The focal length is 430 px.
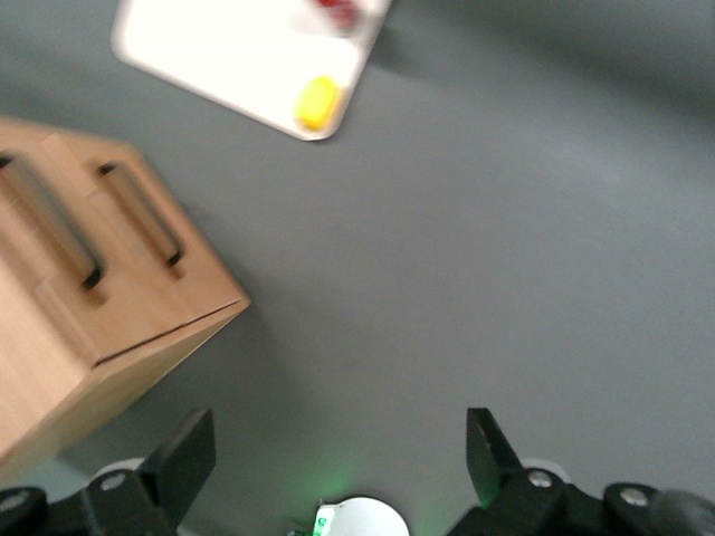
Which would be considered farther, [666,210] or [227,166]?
[227,166]

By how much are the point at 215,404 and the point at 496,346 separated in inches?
19.49

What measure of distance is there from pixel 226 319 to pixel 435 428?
373 millimetres

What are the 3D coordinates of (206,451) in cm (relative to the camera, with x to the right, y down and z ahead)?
(-5.0, 5.8, 13.6)

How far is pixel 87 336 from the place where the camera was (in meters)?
0.42

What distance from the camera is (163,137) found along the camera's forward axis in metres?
0.71

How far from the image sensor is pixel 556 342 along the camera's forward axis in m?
0.63

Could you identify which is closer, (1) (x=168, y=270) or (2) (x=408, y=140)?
(1) (x=168, y=270)

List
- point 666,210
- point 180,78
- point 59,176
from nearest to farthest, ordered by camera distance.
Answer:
point 59,176 < point 666,210 < point 180,78

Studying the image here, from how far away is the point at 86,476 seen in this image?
33.47 inches

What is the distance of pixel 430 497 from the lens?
711 millimetres

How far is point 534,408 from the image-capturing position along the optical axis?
0.65 meters

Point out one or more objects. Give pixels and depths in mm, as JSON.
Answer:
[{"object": "tray", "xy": [235, 56], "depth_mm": 659}, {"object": "cabinet", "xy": [79, 290], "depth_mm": 443}]

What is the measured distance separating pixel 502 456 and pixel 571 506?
0.02m

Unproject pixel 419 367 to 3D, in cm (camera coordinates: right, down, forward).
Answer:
(9.0, 15.7, 68.0)

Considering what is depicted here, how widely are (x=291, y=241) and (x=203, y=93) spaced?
0.27 metres

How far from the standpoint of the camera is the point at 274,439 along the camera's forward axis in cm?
75.2

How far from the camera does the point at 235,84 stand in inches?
26.21
